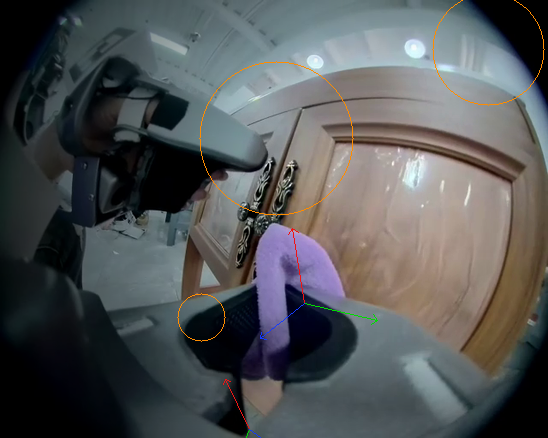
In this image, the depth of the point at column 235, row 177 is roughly 21.7 centimetres.
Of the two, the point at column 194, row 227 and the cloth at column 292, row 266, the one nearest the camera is the cloth at column 292, row 266.
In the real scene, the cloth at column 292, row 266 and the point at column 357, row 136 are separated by 12.5 centimetres, point to point.
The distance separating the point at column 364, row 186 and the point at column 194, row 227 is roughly 35.3 centimetres.
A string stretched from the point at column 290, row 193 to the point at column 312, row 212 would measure 2.9 centimetres.
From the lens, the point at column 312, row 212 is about 11.4 centimetres away.
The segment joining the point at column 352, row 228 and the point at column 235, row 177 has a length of 19.8 centimetres.
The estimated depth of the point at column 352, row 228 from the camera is 9.2 centimetres.
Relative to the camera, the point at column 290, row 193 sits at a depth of 12.7 centimetres.
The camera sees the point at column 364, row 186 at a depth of 9.0 centimetres.
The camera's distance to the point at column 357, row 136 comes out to 9.2 centimetres.
